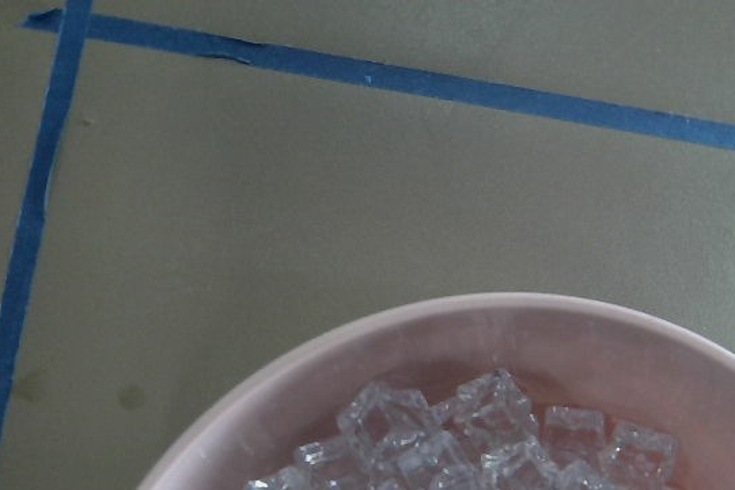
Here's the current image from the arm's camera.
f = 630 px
Is the ice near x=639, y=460 under 5 cm across? Answer: Yes.
Would the ice need to be nudged right or left to be horizontally centred in the image? Answer: left
